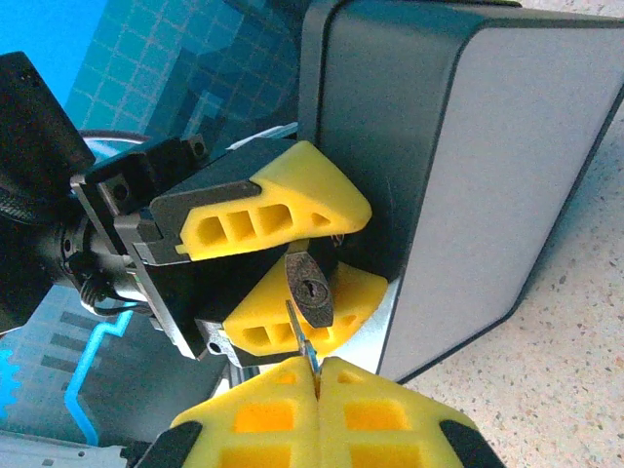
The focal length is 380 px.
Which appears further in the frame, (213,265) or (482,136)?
(213,265)

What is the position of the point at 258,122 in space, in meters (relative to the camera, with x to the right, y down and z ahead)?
(-0.091, -0.193, 0.636)

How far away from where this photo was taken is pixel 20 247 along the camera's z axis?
0.193 meters

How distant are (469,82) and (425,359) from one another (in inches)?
5.49

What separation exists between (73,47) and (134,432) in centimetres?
66.7

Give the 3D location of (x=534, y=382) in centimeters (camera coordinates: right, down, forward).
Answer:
(12.6, 8.3, 21.6)

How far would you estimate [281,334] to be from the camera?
149 mm

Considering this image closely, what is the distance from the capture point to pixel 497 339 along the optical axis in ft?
0.811

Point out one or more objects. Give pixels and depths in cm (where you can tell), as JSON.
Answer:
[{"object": "thin pale key", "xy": [296, 326]}, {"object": "small dark padlock", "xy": [313, 290], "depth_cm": 12.8}]

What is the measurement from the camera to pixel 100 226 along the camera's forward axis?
144 millimetres

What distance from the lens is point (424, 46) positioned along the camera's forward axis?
4.24 inches

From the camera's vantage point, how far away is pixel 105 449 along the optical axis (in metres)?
0.389

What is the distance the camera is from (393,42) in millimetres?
115

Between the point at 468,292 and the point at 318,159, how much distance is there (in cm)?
10.6

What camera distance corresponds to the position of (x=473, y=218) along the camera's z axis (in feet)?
0.502

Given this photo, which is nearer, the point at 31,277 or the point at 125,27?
the point at 31,277

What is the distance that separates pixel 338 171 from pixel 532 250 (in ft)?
0.460

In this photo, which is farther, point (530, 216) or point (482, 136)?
point (530, 216)
